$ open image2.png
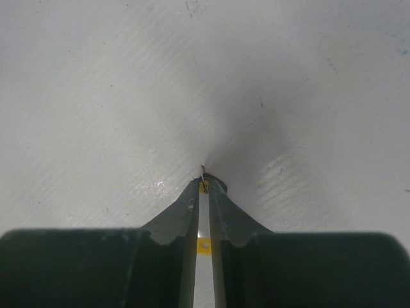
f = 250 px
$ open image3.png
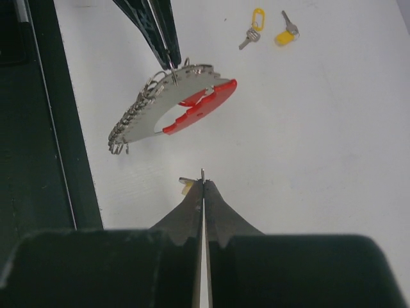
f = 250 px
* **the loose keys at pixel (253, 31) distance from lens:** 45.2 centimeters
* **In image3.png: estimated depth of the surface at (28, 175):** 32.7 centimeters
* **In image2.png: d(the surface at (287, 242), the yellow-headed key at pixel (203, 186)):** 12.2 centimeters
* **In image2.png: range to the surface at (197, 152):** 15.4 centimeters
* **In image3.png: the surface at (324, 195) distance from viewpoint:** 43.2 centimeters
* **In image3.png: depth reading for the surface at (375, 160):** 46.9 centimeters
